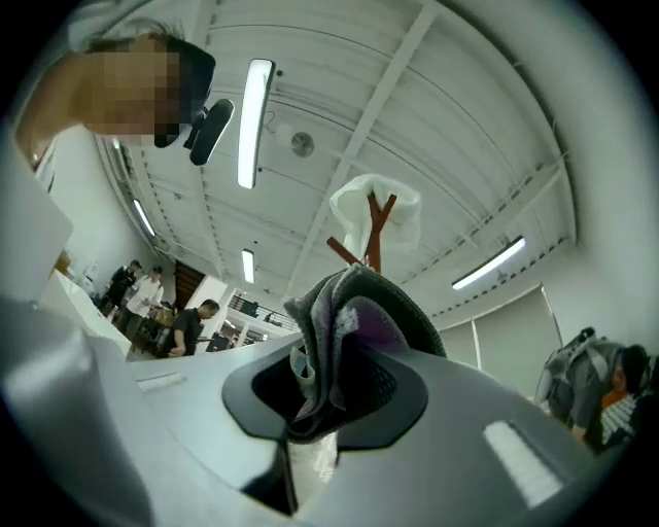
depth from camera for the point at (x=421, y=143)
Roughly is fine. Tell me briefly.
It's roughly 4 feet from the lens.

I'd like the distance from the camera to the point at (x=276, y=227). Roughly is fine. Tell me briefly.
I'd say 7 feet.

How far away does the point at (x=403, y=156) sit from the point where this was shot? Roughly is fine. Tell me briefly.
I'd estimate 4 feet.

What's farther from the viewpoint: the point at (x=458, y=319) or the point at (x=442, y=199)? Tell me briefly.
The point at (x=458, y=319) is farther.

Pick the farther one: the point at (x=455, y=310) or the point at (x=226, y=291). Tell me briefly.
The point at (x=226, y=291) is farther.

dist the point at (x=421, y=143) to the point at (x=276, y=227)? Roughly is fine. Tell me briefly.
They're about 7 feet apart.

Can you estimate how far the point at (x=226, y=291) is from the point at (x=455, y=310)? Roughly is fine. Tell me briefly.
Roughly 19 feet.

